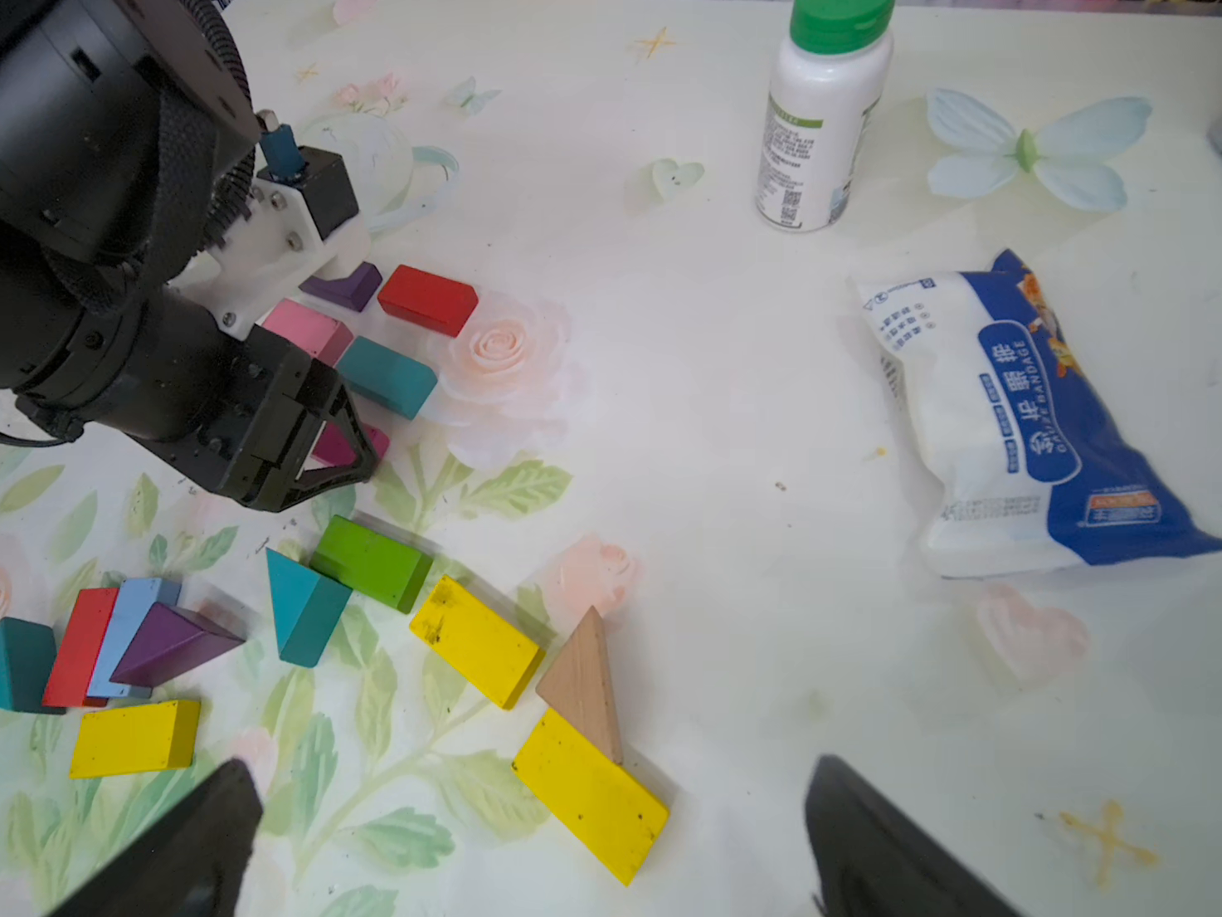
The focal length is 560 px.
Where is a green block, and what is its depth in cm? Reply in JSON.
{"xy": [374, 563], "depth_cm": 28.5}
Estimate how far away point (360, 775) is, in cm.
26.0
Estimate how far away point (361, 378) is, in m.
0.342
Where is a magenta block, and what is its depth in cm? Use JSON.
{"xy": [181, 640], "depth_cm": 28.2}
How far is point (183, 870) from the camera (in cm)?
7.4
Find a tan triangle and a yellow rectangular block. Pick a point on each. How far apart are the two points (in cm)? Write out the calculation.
Tan triangle: pixel (579, 692), depth ≈ 22.4 cm
Yellow rectangular block: pixel (131, 740), depth ≈ 27.9 cm
Difference in the image plane ≈ 22.4 cm
Depth difference = 27.9 − 22.4 = 5.5 cm
Distance = √(difference in the image plane² + depth difference²) = √(22.4² + 5.5²) = 23.1 cm
